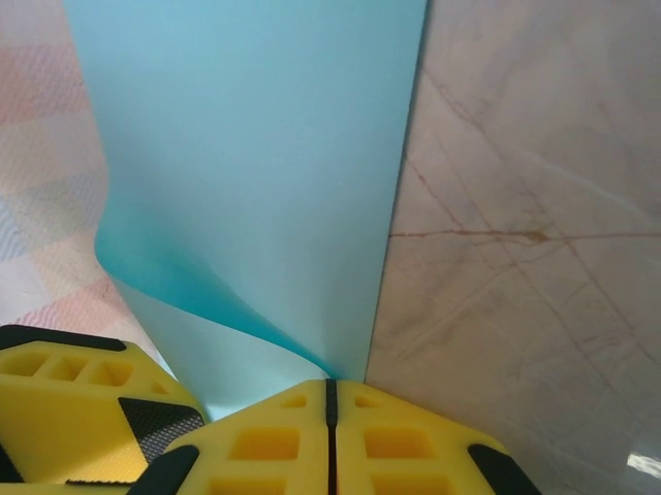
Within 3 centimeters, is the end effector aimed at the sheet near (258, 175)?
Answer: No.
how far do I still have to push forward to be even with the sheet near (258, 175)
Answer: About 0.010 meters along the axis.
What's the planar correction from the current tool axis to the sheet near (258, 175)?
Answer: Move the gripper 0.015 meters left and 0.050 meters up.
